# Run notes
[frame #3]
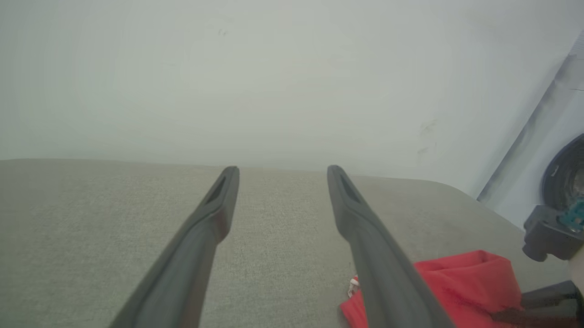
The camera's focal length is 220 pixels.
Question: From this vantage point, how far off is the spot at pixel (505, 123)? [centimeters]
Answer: 89.8 cm

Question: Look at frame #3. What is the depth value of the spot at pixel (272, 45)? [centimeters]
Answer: 55.9 cm

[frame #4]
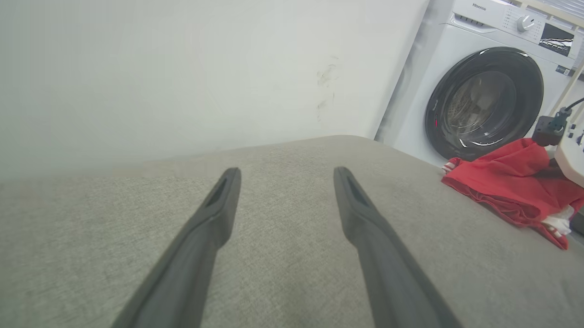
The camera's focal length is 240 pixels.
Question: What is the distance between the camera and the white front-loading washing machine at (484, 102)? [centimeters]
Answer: 92.9 cm

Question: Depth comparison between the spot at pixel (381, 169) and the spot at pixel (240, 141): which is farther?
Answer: the spot at pixel (240, 141)

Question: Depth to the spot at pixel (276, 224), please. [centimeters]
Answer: 20.4 cm

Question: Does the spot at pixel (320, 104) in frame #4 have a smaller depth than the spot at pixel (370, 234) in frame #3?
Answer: no

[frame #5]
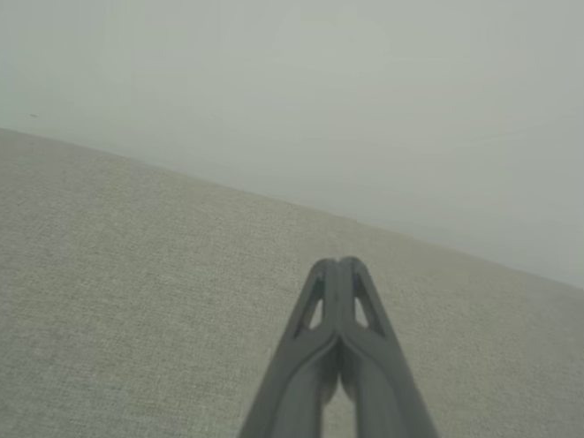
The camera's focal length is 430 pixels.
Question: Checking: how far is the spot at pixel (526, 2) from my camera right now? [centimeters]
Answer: 54.7 cm

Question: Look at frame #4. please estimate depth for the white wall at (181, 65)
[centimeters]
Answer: 42.3 cm

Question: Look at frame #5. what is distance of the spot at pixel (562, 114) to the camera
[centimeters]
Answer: 60.7 cm

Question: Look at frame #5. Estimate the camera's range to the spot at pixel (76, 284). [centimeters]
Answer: 28.5 cm

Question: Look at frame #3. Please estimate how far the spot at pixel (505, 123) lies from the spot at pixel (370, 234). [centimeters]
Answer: 121.0 cm

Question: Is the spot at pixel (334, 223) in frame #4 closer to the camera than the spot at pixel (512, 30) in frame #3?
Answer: yes

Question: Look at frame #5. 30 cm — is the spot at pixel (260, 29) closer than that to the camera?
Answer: no

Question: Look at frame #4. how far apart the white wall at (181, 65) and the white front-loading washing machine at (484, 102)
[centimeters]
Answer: 112.2 cm

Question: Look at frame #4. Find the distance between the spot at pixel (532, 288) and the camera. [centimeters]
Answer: 20.8 cm

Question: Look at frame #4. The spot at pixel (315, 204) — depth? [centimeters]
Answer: 24.5 cm

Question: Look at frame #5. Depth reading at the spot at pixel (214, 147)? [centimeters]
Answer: 67.7 cm

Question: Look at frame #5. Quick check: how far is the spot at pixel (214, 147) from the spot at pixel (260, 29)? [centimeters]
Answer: 18.2 cm

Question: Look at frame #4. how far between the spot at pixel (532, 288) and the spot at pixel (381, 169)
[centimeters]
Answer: 22.2 cm

